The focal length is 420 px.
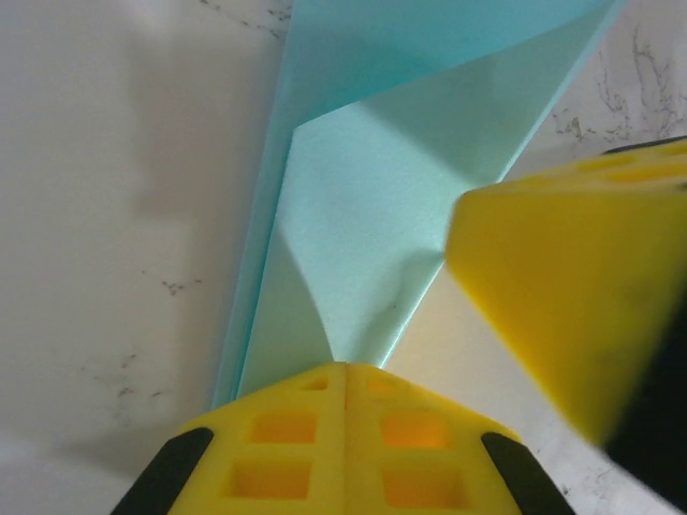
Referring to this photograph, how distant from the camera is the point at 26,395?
0.06 metres

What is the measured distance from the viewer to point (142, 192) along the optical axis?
69 millimetres

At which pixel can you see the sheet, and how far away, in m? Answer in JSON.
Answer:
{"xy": [376, 215], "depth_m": 0.092}

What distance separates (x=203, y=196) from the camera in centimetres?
7.5

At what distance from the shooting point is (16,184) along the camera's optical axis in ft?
0.20

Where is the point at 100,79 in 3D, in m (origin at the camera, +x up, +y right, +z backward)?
(0.027, -0.038, -0.065)

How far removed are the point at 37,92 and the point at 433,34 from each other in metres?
0.08

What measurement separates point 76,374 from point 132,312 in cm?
1.3

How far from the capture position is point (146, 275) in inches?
2.79

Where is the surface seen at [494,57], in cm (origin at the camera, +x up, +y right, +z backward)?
(5.1, 3.9, -10.8)

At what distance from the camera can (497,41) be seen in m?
0.11

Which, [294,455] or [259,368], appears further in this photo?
[259,368]

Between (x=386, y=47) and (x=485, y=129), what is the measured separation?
36 mm

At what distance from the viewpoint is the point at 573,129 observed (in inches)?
5.23

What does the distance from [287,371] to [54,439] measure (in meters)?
0.04

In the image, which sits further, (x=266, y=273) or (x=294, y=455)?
(x=266, y=273)

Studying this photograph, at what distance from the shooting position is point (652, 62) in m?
0.16

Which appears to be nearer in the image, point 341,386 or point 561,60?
point 341,386
